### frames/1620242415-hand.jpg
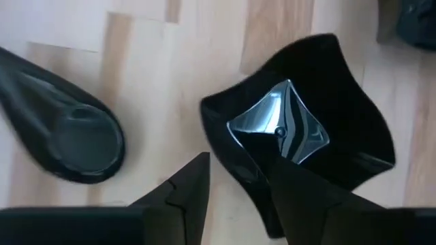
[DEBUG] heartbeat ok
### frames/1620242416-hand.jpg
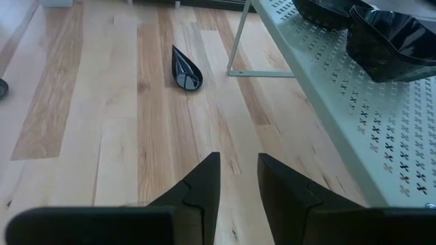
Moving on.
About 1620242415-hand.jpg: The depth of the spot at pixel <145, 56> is 143 mm.
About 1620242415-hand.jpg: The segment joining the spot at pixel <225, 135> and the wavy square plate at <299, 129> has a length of 44 mm.
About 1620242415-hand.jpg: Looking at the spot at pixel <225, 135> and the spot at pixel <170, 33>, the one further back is the spot at pixel <170, 33>.
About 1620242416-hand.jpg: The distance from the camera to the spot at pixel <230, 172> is 294 mm.
